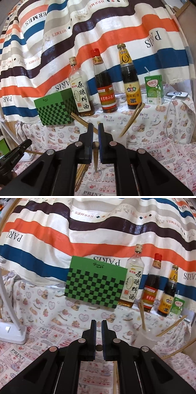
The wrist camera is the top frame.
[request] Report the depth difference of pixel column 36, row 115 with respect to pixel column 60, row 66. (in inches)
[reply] Depth difference is 2.4 in.
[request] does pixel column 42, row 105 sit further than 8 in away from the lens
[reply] Yes
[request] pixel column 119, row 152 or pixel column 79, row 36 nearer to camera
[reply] Pixel column 119, row 152 is nearer the lens.
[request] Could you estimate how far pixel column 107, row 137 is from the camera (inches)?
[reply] Approximately 3.6 in.
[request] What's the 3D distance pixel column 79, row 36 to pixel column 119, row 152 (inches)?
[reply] About 16.5 in, straight-line.
